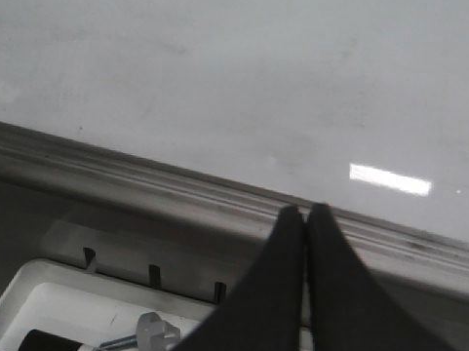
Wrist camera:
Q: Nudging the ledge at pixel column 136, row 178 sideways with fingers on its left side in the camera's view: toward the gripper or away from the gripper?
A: toward the gripper
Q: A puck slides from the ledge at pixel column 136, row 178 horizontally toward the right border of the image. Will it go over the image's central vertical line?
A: yes
